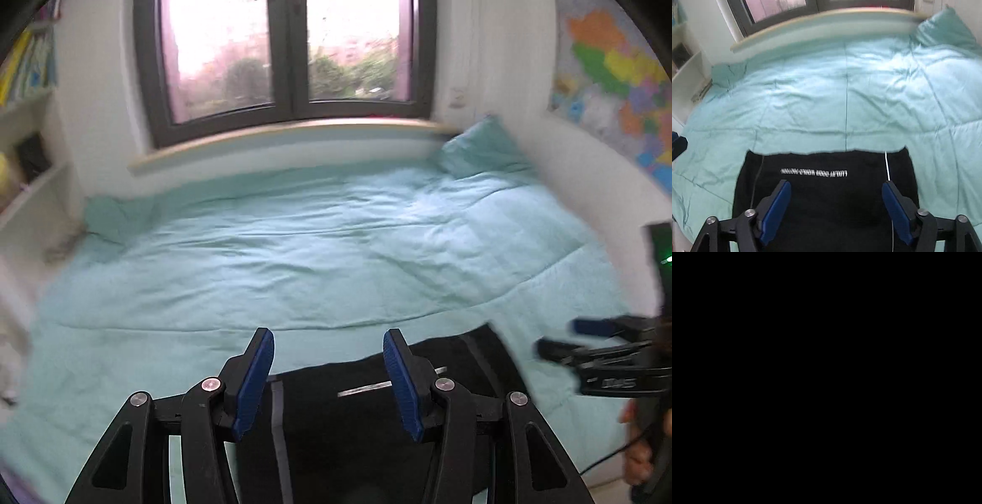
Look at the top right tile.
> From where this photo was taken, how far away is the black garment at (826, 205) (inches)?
13.3 inches.
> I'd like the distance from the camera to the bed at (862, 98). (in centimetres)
59.2 centimetres.
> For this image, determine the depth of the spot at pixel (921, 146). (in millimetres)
415 millimetres.
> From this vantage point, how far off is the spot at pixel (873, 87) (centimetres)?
61.0 centimetres.
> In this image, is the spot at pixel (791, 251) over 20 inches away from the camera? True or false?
False.
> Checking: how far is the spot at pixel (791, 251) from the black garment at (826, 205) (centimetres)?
16.1 centimetres.
